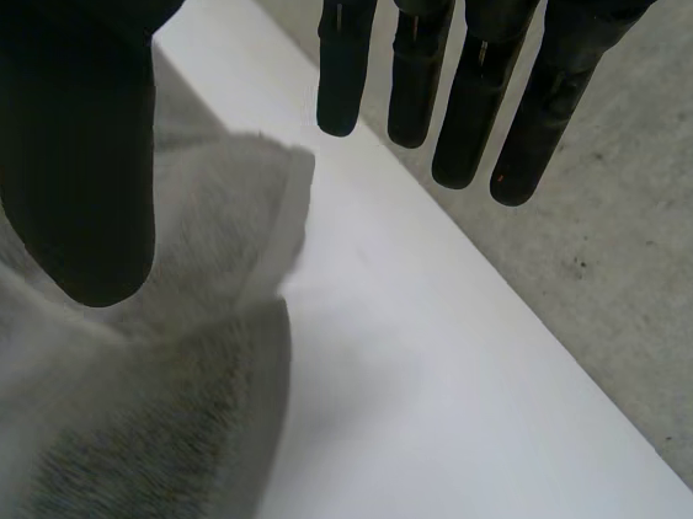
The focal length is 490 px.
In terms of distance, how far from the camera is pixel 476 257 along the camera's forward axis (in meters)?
0.574

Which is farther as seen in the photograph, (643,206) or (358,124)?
(358,124)

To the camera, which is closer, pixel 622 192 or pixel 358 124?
pixel 622 192

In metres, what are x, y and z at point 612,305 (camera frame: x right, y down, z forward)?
(0.284, 0.049, 0.522)

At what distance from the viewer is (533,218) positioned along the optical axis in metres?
0.565

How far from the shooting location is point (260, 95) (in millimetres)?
529

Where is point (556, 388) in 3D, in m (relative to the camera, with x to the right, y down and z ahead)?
(0.199, 0.122, 0.461)

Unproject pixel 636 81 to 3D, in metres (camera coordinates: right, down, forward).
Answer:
(0.295, -0.181, 0.495)

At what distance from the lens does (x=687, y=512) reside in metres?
0.452

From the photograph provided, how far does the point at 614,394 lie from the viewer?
525mm

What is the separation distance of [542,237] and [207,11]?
0.510m

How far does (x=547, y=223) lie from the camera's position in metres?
0.557

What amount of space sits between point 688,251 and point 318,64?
1.780 feet

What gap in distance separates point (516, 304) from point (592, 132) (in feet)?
0.664

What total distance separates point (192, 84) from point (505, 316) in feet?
1.255

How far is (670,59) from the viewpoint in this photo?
1.568 feet

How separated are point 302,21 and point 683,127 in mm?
541

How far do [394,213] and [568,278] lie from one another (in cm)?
21.2

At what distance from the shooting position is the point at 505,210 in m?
0.583

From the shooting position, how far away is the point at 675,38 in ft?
1.556
